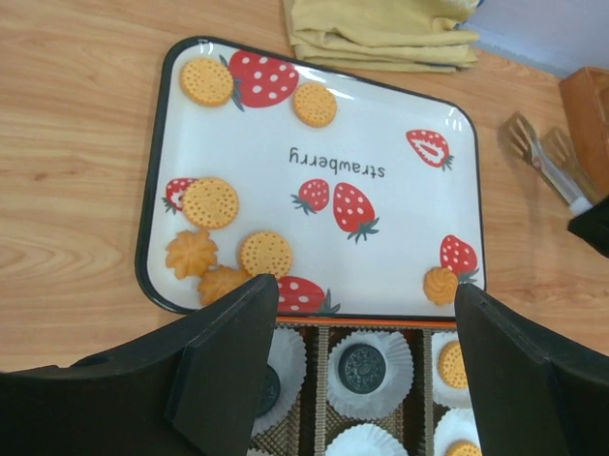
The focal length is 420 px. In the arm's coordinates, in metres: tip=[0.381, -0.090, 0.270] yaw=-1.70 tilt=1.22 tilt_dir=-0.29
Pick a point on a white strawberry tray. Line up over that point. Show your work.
White strawberry tray: at (361, 186)
Spot straight below the gripper: (249, 337)
Offset right in the image ≈ 0.101 m
Offset up in the image ≈ 0.162 m
Image right, in the arm's axes = (cos(yaw), sin(yaw)) = (cos(-1.70), sin(-1.70)) = (-0.129, -0.992)
Image up, in the arm's axes = (-sin(yaw), cos(yaw)) = (0.992, -0.129)
Move = offset right × image right + offset up × image up = 0.101 × (-0.129, -0.992) + 0.162 × (0.992, -0.129) = (0.148, -0.121) m
New position = tip + move = (0.381, -0.090) + (0.148, -0.121) = (0.529, -0.211) m
Length of the move = √(0.148² + (-0.121)²) = 0.191 m
Lined up before moving (within 0.02 m)? 0.191 ≥ 0.02, so no
